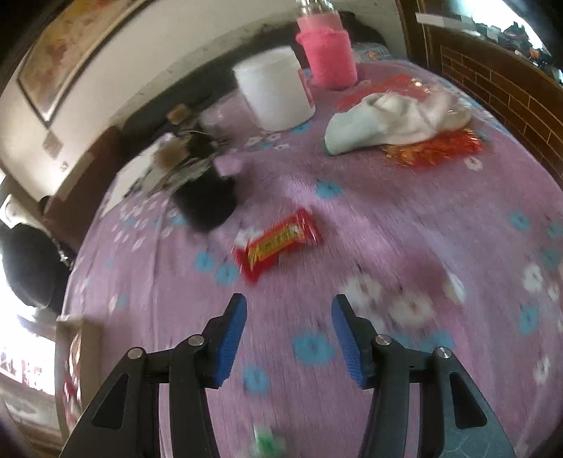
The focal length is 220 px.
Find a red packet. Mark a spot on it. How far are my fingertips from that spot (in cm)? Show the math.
Where the fingertips would meet: at (289, 302), depth ≈ 12.9 cm
Red packet: at (298, 231), depth ≈ 16.1 cm
Ahead = object depth − fingertip depth = 16.1 − 12.9 = 3.2 cm
Right of the fingertips ≈ 0.7 cm
Down from the fingertips ≈ -4.5 cm
Total distance = √(ahead² + right² + down²) = √(3.2² + 0.7² + (-4.5)²) = 5.6 cm
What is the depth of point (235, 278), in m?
0.173
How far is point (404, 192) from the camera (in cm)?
15.0
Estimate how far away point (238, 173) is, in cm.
22.8
